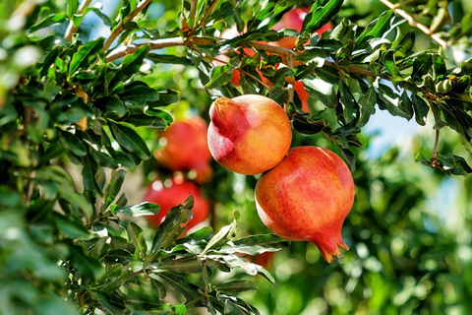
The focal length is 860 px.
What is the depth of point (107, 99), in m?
0.64
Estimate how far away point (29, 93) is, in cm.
56.8
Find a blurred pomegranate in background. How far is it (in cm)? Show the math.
Pixel: (176, 198)
Edges: (145, 195), (208, 205)
Size in pixels = √((208 - 145)² + (205 - 195)²) = 64 px
Real size ≈ 8.3 cm
Distance from the camera = focal length · real size / size in pixels = 860 · 8.3 / 64 = 111.5 cm
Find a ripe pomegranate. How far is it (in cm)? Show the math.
Pixel: (307, 198)
Edges: (290, 150), (329, 262)
Size in pixels = √((329 - 290)² + (262 - 150)²) = 119 px
Real size ≈ 9.7 cm
Distance from the camera = focal length · real size / size in pixels = 860 · 9.7 / 119 = 70.1 cm
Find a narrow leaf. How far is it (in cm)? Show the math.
Pixel: (129, 140)
Edges: (108, 121), (149, 157)
Size in pixels = √((149 - 108)² + (157 - 121)²) = 55 px
Real size ≈ 4.2 cm
Distance from the camera = focal length · real size / size in pixels = 860 · 4.2 / 55 = 65.7 cm
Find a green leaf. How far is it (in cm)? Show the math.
Pixel: (254, 245)
Edges: (210, 250), (289, 241)
Size in pixels = √((289 - 210)² + (250 - 241)²) = 80 px
Real size ≈ 6.4 cm
Distance from the camera = focal length · real size / size in pixels = 860 · 6.4 / 80 = 68.8 cm
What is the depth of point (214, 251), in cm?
69.4
